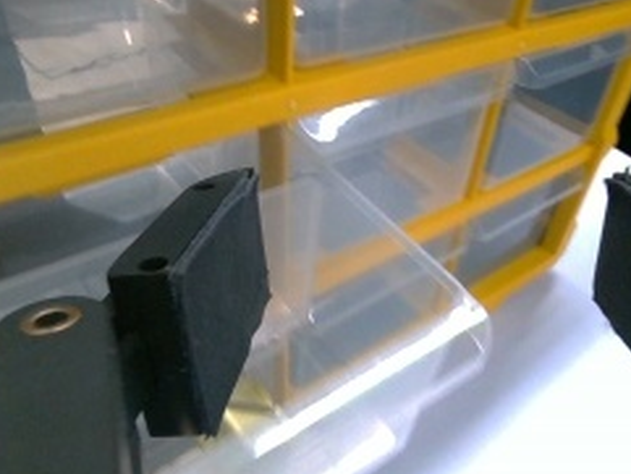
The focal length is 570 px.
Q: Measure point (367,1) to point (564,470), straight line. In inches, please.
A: 11.0 in
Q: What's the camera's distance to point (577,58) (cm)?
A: 27.7 cm
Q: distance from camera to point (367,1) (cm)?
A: 19.6 cm
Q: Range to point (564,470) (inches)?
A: 12.4 in
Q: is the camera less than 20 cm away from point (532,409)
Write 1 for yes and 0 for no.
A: 0
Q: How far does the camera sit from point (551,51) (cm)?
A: 26.5 cm
